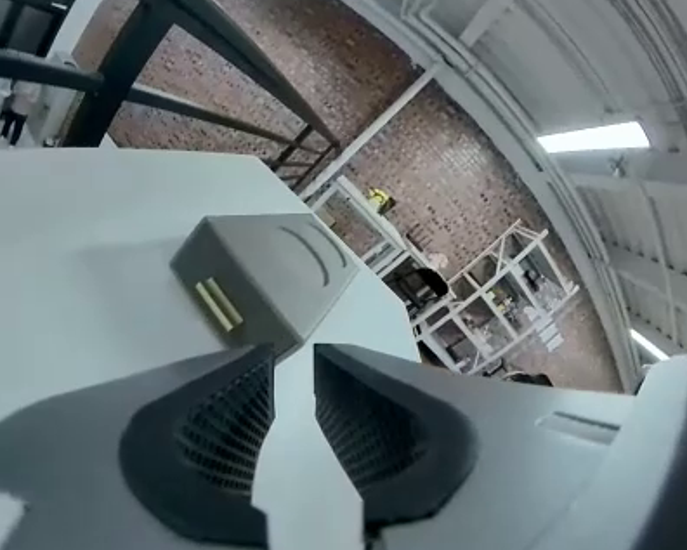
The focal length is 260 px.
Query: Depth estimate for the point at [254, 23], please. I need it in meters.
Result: 2.34 m
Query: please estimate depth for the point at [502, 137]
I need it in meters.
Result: 2.82 m
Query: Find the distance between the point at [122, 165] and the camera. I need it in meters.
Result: 0.21 m
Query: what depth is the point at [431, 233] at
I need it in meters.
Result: 3.36 m
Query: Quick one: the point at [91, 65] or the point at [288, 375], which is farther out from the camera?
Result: the point at [91, 65]
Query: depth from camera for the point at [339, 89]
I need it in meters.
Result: 2.72 m
